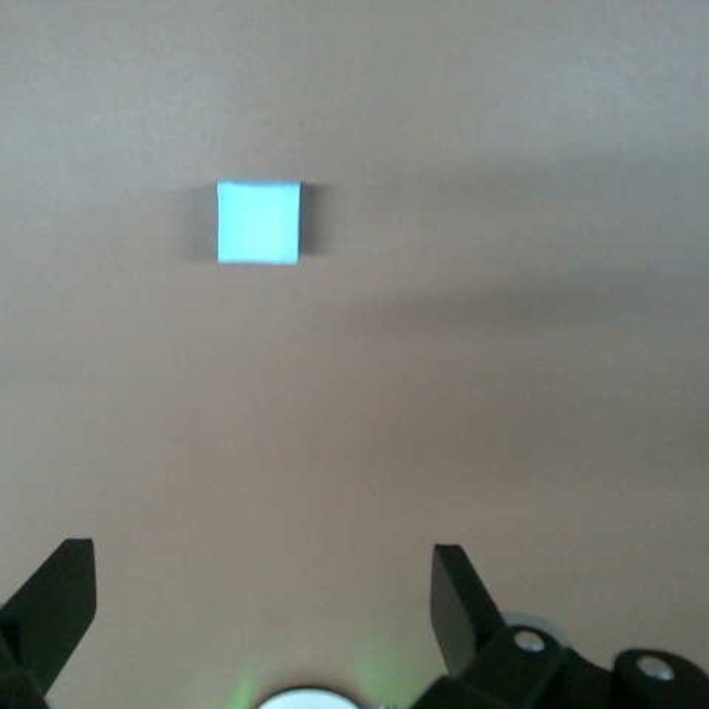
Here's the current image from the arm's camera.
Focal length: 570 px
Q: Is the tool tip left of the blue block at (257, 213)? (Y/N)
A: N.
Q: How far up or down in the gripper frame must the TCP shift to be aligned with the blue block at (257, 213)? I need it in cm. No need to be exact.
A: up 15
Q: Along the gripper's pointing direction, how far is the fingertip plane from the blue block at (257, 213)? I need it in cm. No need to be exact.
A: 28
